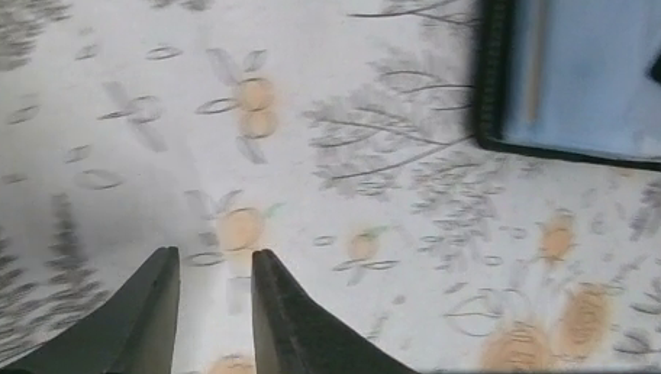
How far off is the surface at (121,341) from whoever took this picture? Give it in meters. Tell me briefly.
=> Looks like 0.085 m.
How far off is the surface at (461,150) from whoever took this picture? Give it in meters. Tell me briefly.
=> Looks like 0.214 m.
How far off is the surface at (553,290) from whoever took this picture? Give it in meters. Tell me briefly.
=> Looks like 0.246 m.
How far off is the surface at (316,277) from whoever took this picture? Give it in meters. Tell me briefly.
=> Looks like 0.184 m.
